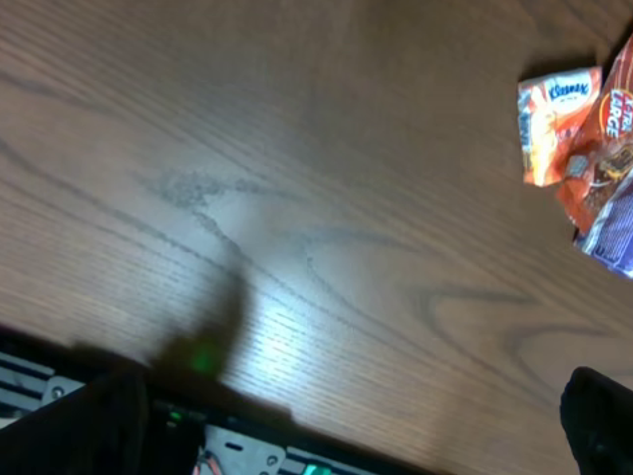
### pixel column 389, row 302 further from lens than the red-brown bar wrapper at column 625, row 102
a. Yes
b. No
a.

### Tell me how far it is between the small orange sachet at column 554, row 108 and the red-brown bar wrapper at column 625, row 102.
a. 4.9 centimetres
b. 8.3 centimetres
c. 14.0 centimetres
a.

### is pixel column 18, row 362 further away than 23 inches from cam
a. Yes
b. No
b.

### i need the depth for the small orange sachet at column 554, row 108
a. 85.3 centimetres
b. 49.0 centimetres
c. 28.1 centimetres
c.

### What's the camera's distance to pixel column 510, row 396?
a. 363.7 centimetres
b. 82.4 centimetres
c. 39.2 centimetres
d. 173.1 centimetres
c.

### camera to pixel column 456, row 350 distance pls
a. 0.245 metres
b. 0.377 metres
b.

